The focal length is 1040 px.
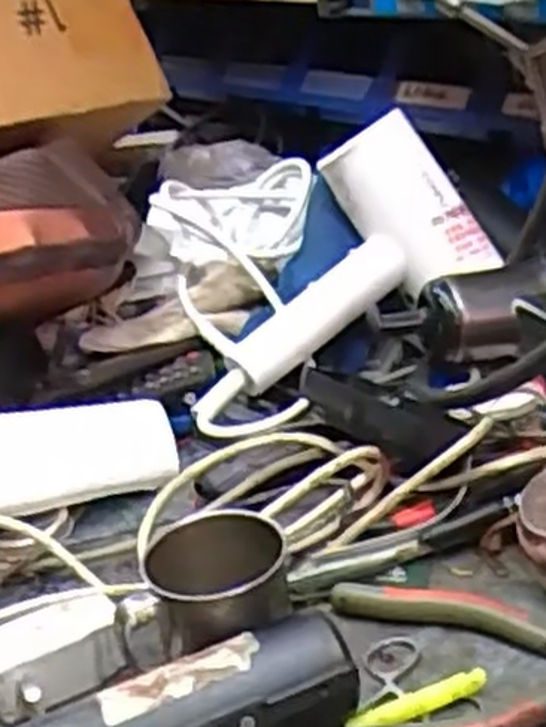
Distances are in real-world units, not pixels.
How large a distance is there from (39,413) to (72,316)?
198mm

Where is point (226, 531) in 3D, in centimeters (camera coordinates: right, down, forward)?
(-2.3, 8.5, 52.4)

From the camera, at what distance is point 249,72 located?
3.359ft

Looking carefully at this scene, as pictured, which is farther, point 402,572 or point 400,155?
point 400,155

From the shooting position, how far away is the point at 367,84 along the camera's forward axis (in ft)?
3.019

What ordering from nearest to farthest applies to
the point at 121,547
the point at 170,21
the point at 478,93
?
1. the point at 121,547
2. the point at 478,93
3. the point at 170,21

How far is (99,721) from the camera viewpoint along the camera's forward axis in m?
0.425

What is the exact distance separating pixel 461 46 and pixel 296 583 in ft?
1.424

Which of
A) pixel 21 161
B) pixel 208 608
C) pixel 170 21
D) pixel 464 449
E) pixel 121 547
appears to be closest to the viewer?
pixel 208 608

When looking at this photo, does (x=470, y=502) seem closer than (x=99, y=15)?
Yes

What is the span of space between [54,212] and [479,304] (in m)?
0.276

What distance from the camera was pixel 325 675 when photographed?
43.5 cm

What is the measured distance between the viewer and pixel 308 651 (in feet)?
1.470

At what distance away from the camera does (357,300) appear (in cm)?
71.8

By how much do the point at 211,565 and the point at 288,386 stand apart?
0.669 ft

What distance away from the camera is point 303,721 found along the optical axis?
435 mm

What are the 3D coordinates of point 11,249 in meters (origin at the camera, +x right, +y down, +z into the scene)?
(-0.159, -0.069, 0.651)

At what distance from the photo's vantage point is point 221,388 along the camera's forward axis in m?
0.670

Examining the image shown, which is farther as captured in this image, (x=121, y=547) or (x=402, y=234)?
(x=402, y=234)

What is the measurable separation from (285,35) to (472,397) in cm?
47.3

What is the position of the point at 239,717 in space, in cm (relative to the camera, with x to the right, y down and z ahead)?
(-1.4, 14.5, 42.2)

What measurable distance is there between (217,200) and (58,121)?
136mm

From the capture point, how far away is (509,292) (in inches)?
26.48
